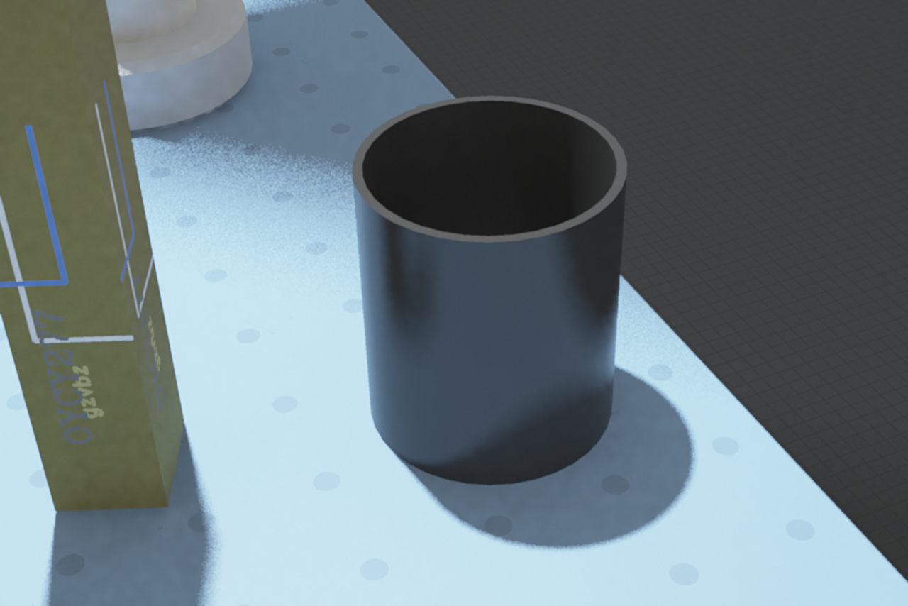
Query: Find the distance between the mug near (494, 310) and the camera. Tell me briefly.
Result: Roughly 0.403m.
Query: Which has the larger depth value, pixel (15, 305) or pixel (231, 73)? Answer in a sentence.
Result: That would be pixel (231, 73).
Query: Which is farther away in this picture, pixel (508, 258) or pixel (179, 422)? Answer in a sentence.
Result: Pixel (179, 422) lies farther out.
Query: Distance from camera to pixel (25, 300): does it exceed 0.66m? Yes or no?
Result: no
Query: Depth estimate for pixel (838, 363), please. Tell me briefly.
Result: Roughly 1.727m.
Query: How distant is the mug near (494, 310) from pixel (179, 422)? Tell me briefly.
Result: 0.124m
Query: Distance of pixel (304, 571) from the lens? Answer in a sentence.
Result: I'd say 0.419m.
